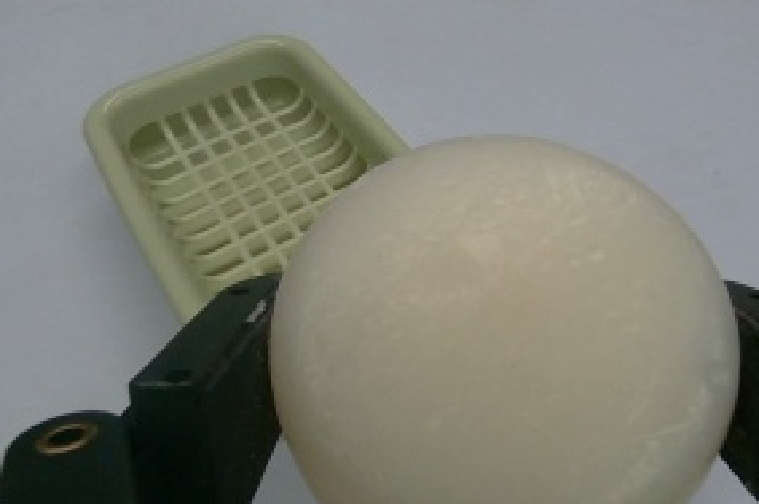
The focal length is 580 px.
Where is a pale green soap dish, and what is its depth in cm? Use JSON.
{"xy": [231, 138], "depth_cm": 21.0}
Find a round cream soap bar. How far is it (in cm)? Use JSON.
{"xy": [505, 352], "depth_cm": 7.1}
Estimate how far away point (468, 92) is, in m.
0.25
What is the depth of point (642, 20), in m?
0.28
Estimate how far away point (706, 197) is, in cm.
21.8
